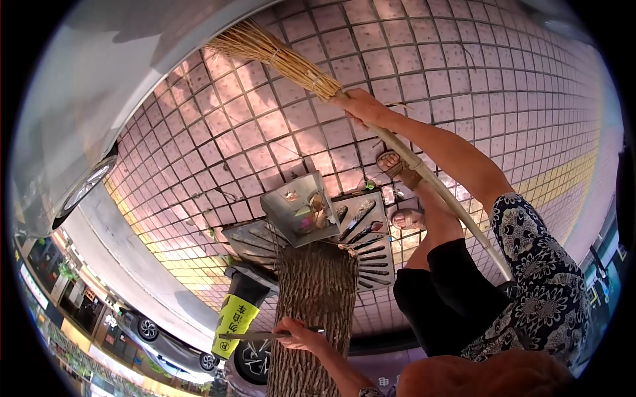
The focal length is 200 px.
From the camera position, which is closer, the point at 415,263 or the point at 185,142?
the point at 415,263

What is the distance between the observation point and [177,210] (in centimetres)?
95.6

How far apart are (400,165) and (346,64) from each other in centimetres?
41.7

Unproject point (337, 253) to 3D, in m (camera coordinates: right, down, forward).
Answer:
(0.073, 0.274, 0.991)

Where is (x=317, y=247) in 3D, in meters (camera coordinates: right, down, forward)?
(-0.026, 0.239, 0.966)

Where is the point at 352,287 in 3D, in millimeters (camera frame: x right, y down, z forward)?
(140, 424, 892)

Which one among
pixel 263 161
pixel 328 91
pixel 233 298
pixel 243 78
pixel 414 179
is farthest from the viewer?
pixel 233 298

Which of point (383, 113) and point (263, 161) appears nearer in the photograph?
point (383, 113)

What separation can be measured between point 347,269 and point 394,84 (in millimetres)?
849

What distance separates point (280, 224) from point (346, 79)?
650mm

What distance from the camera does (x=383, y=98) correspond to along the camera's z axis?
63.5 centimetres

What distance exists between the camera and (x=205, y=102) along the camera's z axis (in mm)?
648

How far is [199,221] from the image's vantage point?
0.988 meters

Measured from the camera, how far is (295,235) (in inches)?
36.16

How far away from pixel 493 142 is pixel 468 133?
6.73 inches

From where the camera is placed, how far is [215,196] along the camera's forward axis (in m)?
0.898

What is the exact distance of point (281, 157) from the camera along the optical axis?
0.783 meters

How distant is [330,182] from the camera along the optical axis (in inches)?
32.56

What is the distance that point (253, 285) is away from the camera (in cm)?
104.3

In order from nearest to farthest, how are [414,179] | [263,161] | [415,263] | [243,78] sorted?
[415,263]
[243,78]
[414,179]
[263,161]

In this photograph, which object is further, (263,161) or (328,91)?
(263,161)

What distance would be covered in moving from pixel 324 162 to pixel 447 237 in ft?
1.730

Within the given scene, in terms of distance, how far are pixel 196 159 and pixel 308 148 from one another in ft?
1.692
